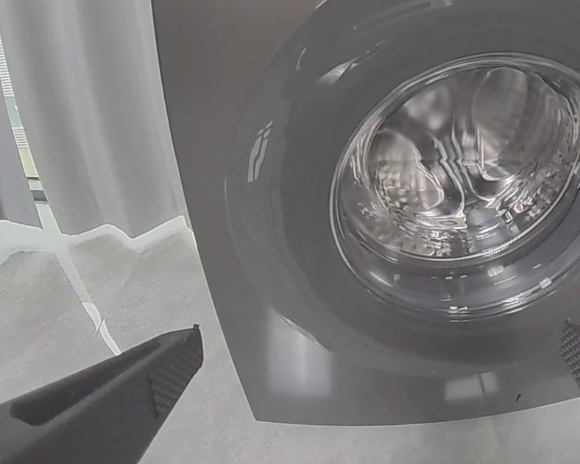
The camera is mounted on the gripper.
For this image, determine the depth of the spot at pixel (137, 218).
approx. 106.3 cm
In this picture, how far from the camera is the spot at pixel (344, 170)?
approx. 33.2 cm
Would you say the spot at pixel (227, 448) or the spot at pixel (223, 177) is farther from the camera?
the spot at pixel (227, 448)
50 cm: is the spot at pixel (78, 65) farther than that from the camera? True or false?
true
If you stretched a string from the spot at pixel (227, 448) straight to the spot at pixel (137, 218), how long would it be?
approx. 65.5 cm
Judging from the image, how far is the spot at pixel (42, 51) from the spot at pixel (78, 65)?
approx. 11.5 cm
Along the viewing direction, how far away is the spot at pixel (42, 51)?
approx. 81.2 cm
